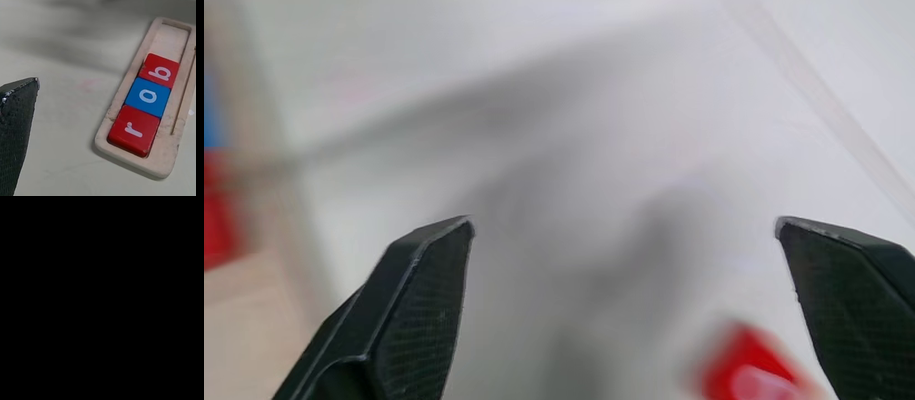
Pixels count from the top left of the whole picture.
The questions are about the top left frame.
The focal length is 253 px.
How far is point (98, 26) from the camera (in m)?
0.284
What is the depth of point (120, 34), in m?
0.277
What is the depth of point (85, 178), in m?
0.178
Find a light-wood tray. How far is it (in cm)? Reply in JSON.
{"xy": [177, 43], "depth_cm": 26.8}
